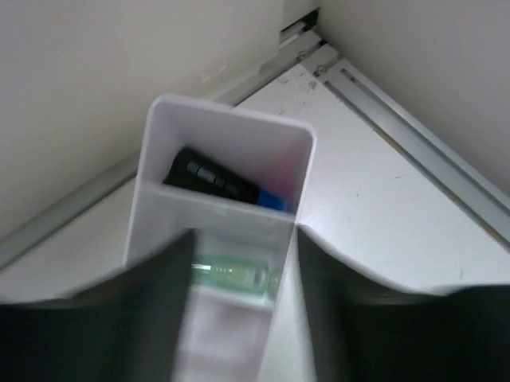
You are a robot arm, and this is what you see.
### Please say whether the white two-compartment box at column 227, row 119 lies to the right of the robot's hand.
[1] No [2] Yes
[1]

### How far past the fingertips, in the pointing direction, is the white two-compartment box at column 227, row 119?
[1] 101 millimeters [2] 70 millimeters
[2]

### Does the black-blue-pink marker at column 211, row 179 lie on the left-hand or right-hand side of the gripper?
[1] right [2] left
[2]

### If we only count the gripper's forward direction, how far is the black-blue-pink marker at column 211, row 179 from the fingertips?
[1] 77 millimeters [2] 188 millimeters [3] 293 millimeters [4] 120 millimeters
[1]

